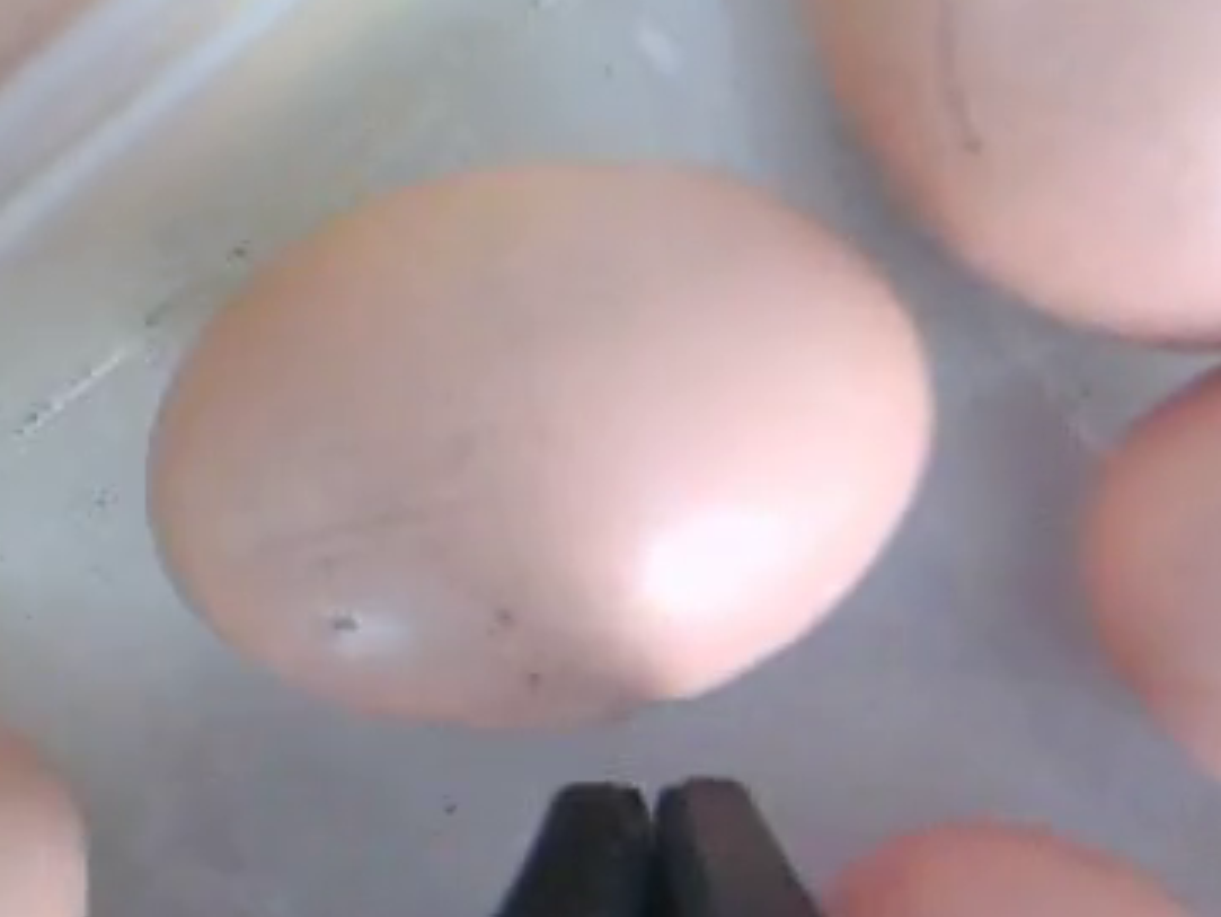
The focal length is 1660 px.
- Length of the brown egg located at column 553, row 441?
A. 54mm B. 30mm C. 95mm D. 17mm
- A. 54mm
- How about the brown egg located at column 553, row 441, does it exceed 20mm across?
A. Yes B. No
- A. Yes
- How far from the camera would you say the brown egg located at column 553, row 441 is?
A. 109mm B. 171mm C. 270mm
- A. 109mm
